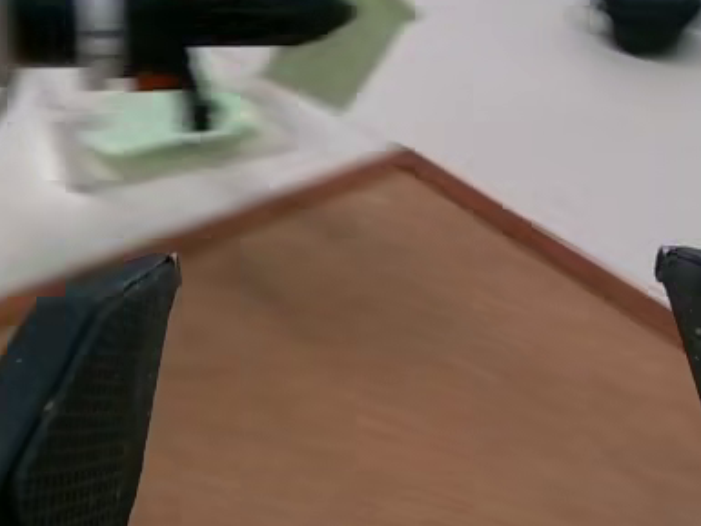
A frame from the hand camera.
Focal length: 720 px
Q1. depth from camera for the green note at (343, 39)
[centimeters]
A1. ~32.6 centimeters

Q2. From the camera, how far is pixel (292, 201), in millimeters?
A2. ~382 millimeters

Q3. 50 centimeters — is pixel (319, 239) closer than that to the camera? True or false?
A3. true

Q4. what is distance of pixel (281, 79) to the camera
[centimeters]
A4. ~33.6 centimeters

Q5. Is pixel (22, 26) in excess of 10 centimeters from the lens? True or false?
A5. true

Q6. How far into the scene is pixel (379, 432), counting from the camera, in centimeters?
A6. ~27.1 centimeters

